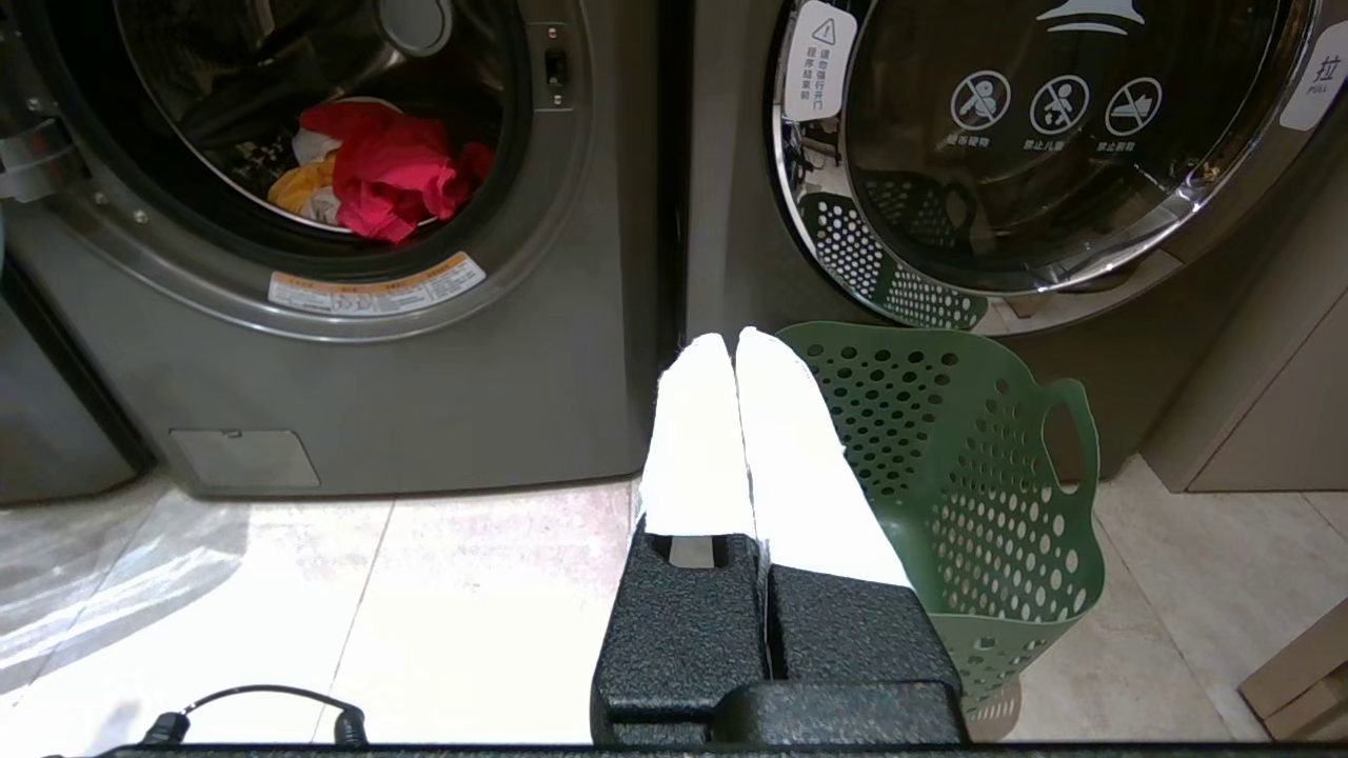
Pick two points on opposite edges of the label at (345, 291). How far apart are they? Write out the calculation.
Actual size ≈ 23.2 cm
Endpoints: (270, 300), (484, 277)
Size in pixels = √((484 - 270)² + (300 - 277)²) = 215 px
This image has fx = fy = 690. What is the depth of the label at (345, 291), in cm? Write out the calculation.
Depth = focal length · actual size / size in pixels = 690 · 23.2 / 215 = 74.5 cm
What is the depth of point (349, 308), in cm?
74.1
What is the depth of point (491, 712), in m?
0.743
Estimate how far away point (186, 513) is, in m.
0.935
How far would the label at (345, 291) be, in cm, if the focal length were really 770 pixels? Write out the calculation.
Depth = focal length · actual size / size in pixels = 770 · 23.2 / 215 = 83.1 cm
